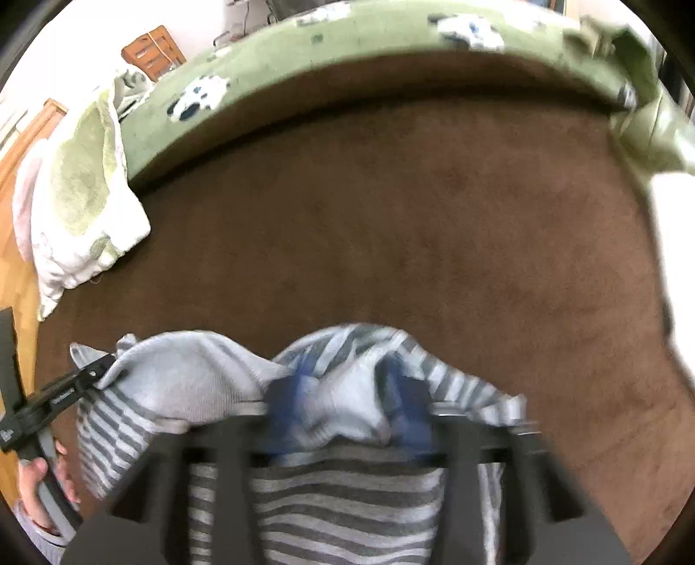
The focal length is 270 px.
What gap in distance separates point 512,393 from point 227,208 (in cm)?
37.2

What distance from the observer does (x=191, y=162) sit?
1.251 feet

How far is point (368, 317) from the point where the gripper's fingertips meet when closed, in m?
0.100

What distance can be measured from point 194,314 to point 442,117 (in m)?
0.395

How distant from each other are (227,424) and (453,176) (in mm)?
287

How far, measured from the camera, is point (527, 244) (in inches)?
8.18

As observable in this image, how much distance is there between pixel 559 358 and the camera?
0.551 feet

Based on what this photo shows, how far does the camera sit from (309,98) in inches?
10.73

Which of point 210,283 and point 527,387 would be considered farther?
point 210,283

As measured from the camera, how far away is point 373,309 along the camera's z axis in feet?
0.745

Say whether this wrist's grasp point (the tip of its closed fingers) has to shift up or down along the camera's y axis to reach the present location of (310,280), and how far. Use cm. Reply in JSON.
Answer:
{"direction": "up", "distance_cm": 4.5}

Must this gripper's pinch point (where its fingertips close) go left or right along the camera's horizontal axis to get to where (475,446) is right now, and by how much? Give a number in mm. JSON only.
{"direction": "right", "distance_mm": 38}

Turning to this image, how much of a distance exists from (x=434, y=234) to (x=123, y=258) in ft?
1.648

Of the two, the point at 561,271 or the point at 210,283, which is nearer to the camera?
the point at 561,271

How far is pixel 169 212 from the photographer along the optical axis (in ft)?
1.165

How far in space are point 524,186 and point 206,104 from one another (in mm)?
420

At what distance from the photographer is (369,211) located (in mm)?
260

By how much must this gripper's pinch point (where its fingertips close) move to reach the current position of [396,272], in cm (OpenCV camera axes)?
(4.5, -5.2, 10.4)

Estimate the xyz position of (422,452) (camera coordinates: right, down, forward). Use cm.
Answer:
(2.2, 4.6, 6.3)

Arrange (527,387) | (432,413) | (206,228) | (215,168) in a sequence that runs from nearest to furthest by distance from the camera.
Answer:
1. (432,413)
2. (527,387)
3. (206,228)
4. (215,168)

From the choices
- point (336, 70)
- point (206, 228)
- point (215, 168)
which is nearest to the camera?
point (336, 70)

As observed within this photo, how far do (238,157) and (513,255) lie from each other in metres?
0.385

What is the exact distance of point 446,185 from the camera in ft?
0.816

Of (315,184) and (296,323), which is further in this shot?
(315,184)

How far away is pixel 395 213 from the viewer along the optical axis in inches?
9.96

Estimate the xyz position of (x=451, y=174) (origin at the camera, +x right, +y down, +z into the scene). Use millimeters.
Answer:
(116, -125, 252)

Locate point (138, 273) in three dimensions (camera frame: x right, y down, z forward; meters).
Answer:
(-0.324, -0.026, 0.331)
